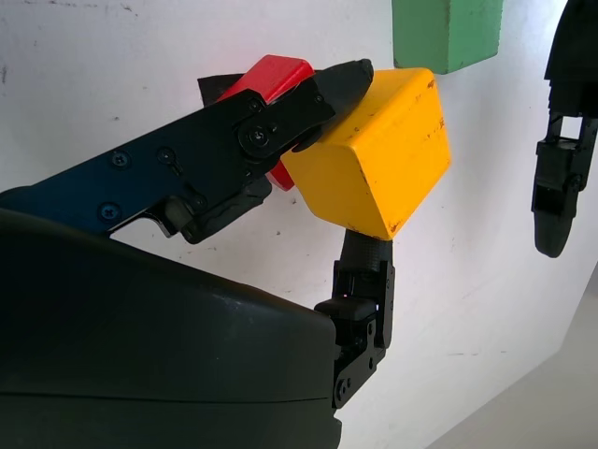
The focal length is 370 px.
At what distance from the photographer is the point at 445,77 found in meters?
0.28

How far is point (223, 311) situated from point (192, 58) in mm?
164

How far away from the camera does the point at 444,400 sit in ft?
1.82

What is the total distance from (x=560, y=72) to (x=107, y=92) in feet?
0.73

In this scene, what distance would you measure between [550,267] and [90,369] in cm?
64.8

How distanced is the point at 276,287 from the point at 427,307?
21.2 cm

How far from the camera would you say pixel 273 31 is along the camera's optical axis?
0.668 feet

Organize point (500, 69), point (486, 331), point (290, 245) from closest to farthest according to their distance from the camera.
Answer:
1. point (290, 245)
2. point (500, 69)
3. point (486, 331)

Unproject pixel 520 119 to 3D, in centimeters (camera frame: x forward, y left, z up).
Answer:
(36.0, -21.2, 10.5)

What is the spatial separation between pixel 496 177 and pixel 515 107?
70 mm

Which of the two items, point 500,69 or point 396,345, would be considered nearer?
point 500,69

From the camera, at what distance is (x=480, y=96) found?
1.036ft

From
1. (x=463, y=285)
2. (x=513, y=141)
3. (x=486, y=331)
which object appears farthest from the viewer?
(x=486, y=331)

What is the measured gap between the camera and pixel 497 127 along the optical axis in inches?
13.61

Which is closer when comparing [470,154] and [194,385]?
[194,385]

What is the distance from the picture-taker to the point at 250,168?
0.282ft

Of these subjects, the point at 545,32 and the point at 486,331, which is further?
the point at 486,331

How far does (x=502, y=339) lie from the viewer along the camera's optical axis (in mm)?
573

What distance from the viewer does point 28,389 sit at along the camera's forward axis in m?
0.05

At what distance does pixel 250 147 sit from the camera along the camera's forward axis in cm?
8.4

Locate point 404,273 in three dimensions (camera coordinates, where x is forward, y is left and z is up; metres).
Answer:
(0.363, -0.096, -0.047)

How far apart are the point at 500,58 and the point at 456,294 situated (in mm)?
257

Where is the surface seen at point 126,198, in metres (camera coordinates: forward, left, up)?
(0.071, 0.035, 0.005)
